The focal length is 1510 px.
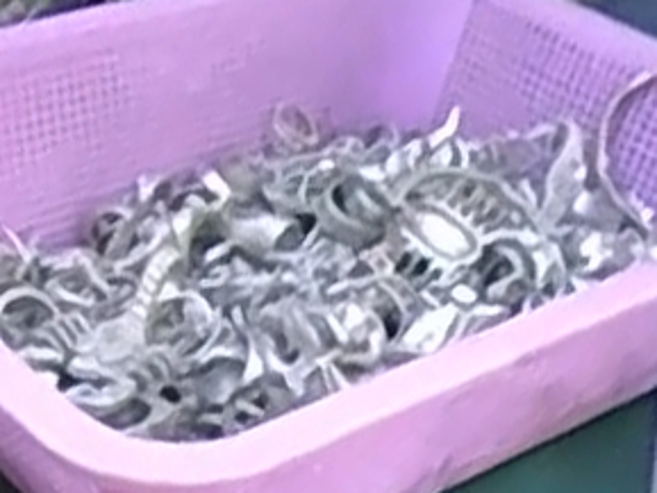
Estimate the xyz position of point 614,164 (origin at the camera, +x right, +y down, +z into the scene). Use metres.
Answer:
(0.101, -0.029, 0.547)

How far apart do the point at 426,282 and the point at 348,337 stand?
0.145 ft

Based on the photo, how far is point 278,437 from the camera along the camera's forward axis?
1.089 feet

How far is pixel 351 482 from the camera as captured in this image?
0.377 m

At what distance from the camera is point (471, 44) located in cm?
60.3

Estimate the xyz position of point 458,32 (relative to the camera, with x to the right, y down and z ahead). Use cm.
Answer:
(5.0, -8.3, 60.2)

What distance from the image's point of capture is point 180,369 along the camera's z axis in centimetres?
43.7

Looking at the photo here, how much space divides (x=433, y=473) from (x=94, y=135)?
7.00 inches

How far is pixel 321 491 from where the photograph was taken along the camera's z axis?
14.46 inches

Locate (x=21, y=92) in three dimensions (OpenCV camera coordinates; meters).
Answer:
(-0.100, -0.050, 0.492)

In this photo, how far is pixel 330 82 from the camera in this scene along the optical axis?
1.926 feet

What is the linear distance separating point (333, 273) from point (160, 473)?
163 mm

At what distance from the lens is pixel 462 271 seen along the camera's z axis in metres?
0.477

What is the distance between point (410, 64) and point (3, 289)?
20.6 centimetres

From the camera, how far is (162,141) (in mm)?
541

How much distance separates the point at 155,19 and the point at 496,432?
0.655ft

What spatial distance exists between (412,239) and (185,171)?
0.103 m

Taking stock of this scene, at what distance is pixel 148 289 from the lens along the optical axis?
17.93 inches
